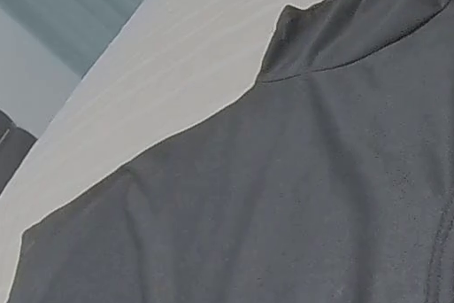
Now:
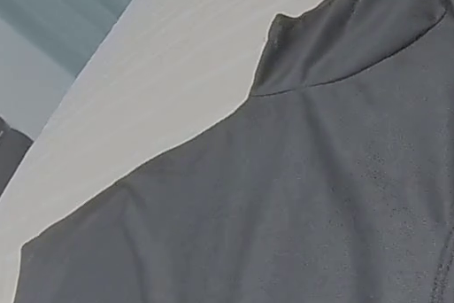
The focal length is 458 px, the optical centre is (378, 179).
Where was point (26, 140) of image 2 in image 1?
[31, 138]
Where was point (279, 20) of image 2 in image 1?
[287, 12]
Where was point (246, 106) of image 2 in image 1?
[252, 92]
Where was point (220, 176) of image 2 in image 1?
[224, 158]
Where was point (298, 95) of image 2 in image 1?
[304, 80]
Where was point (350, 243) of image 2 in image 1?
[349, 214]
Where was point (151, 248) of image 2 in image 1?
[152, 228]
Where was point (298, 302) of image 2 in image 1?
[296, 272]
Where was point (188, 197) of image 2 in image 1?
[191, 178]
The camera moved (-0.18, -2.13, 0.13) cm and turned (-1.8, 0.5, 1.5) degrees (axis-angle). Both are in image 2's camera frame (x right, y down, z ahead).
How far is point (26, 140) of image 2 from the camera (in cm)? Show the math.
Match in image 1: (31, 138)
Lens distortion: too large to triangulate
Estimated depth ≈ 200.6 cm
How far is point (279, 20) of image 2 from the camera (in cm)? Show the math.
Match in image 1: (287, 12)
Lens distortion: too large to triangulate
Estimated depth ≈ 38.4 cm
